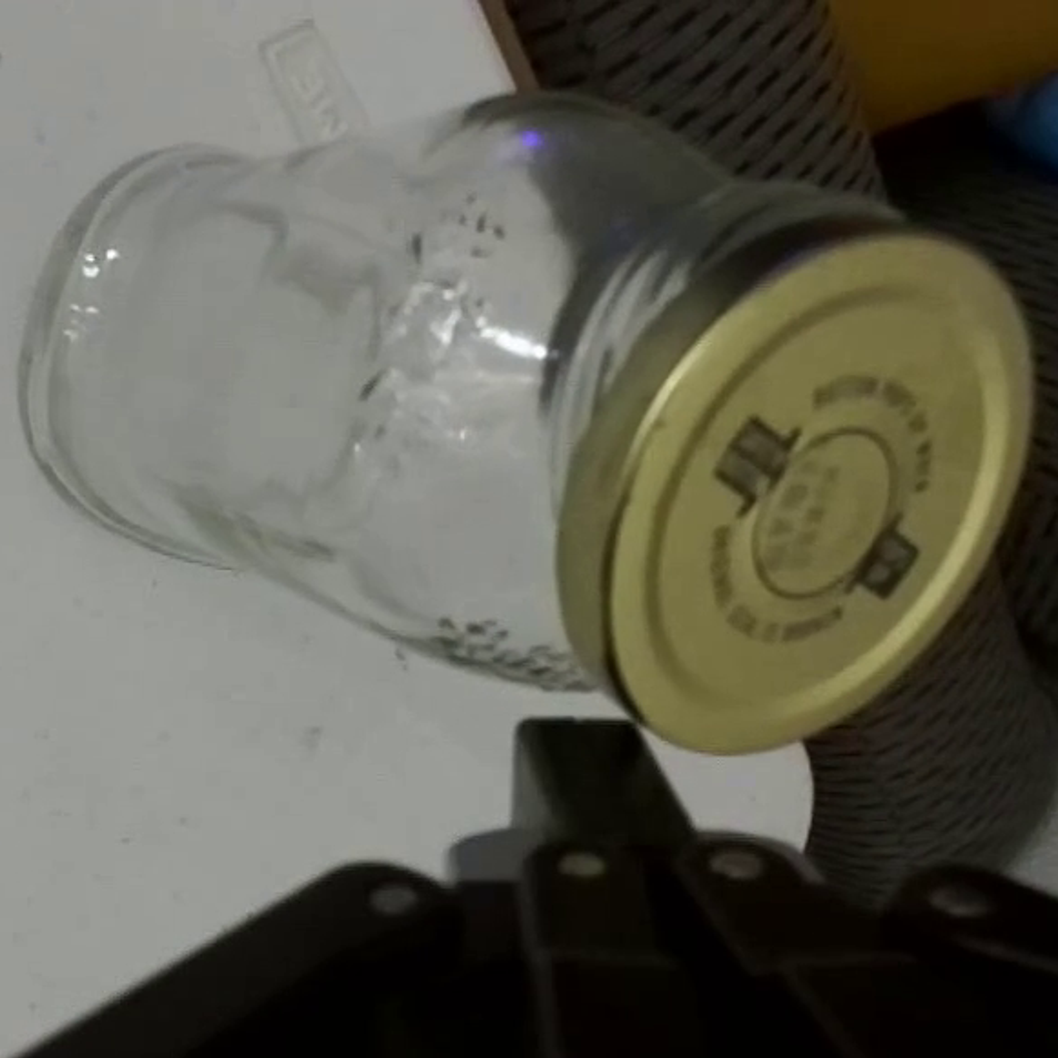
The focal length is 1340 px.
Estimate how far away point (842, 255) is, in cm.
14.4
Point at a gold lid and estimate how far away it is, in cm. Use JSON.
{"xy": [805, 443], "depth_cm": 15.2}
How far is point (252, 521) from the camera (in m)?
0.21
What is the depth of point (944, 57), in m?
0.55
